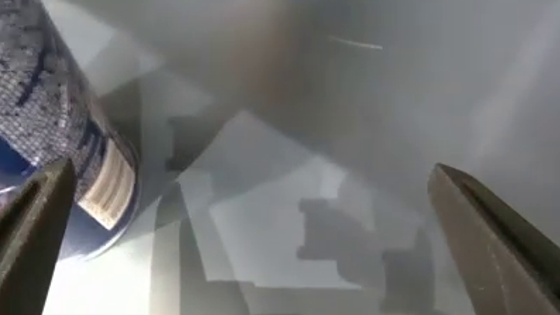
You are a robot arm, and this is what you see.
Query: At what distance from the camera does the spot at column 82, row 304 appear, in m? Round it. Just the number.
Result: 0.16
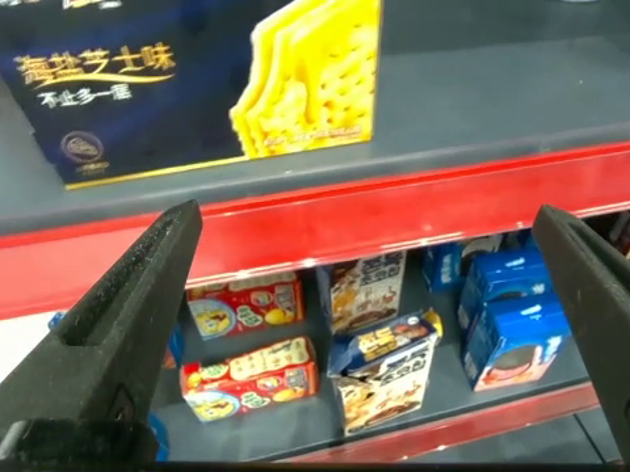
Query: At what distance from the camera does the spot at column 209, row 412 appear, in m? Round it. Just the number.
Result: 0.52
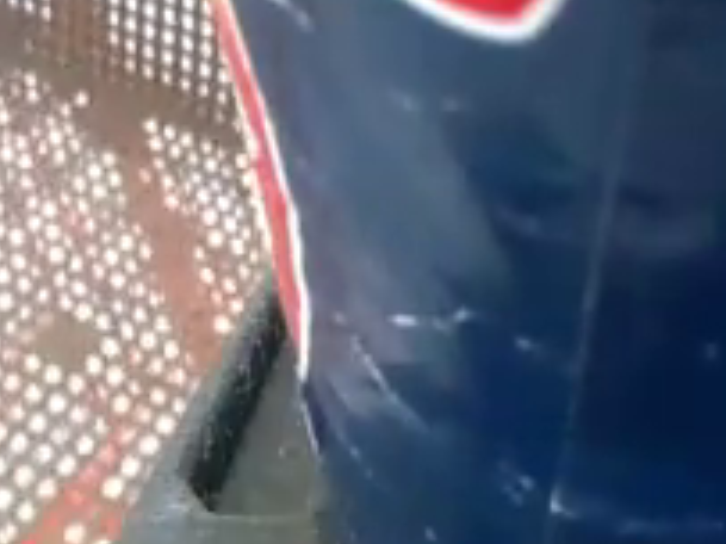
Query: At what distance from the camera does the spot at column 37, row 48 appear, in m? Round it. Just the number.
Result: 0.60
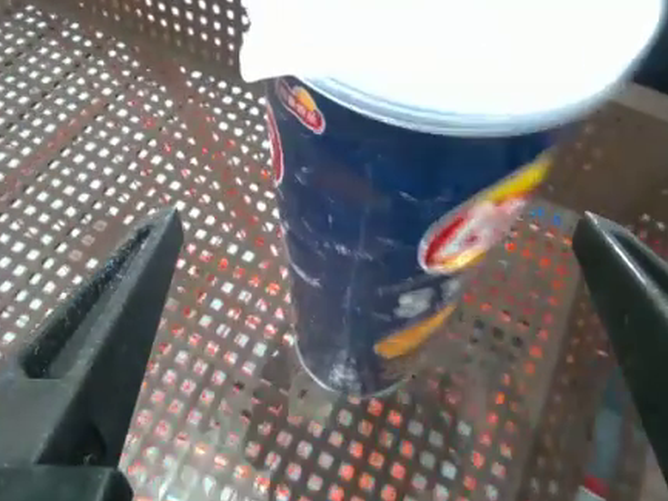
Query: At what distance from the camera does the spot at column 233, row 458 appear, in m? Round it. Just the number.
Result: 0.24
